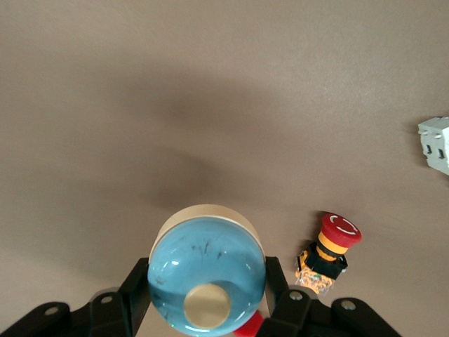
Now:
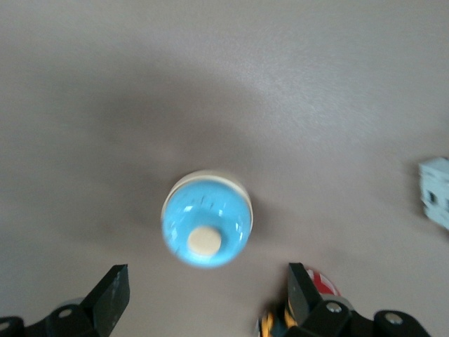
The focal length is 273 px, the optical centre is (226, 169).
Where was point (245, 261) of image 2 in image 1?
[283, 210]
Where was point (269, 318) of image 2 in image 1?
[305, 254]
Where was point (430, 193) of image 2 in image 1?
[428, 146]
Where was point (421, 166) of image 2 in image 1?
[420, 125]
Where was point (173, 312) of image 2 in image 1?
hidden
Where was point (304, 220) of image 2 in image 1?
[326, 175]
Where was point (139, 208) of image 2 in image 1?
[202, 175]
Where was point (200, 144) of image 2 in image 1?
[243, 124]
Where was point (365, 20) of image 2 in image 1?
[361, 18]
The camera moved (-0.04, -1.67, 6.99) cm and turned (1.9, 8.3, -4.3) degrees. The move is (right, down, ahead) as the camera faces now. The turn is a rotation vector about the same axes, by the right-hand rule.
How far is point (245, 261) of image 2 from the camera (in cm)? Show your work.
Match in image 1: (283, 210)
Lens distortion: small
Corrected for the turn = (283, 210) rotated by (-1.9, -8.3, 4.3) degrees = (239, 221)
Disparity in y = 221 − 261 = -40 px
Pixels from centre = 221 − 169 = 52 px
Depth = (focal length × move down − pixels from centre × move ahead) / disparity = (273 × (-1.67) − 52 × 6.99) / (-40) = (-455.91 − 363.48) / (-40) = -819.39 / (-40) = 20.5 cm
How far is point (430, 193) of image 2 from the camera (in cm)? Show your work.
Match in image 1: (428, 146)
Lens distortion: small
Corrected for the turn = (428, 146) rotated by (-1.9, -8.3, 4.3) degrees = (373, 169)
Disparity in x = 373 − 430 = -57 px
Pixels from centre = 373 − 226 = 147 px
Depth = (focal length × move right − pixels from centre × move ahead) / disparity = (273 × (-0.04) − 147 × 6.99) / (-57) = (-10.92 − 1027.53) / (-57) = -1038.45 / (-57) = 18.2 cm
